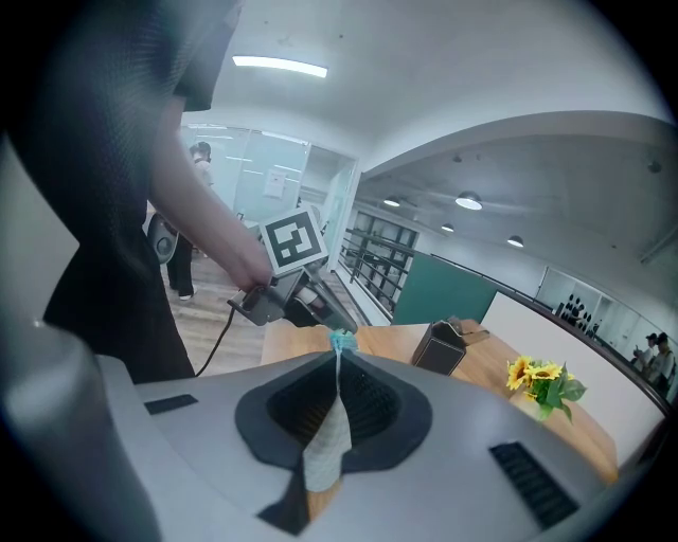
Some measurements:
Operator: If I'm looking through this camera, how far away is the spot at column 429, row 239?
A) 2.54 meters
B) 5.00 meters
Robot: B
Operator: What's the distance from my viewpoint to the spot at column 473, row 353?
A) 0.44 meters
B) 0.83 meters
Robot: A
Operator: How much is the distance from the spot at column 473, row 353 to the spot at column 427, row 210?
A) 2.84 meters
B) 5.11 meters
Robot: B
